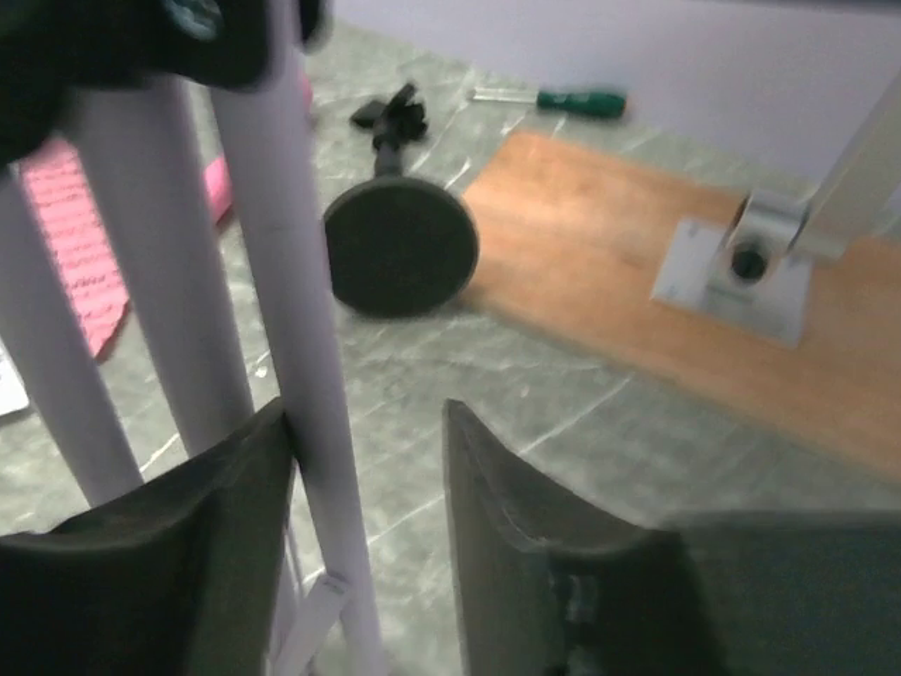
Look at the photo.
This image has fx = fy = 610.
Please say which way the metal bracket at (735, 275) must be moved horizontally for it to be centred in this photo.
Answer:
Left
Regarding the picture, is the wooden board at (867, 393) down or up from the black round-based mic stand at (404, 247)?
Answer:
Down
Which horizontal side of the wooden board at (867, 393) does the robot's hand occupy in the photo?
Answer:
Left
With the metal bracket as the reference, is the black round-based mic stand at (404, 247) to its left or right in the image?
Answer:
Left
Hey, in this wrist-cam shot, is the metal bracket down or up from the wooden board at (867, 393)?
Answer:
Up
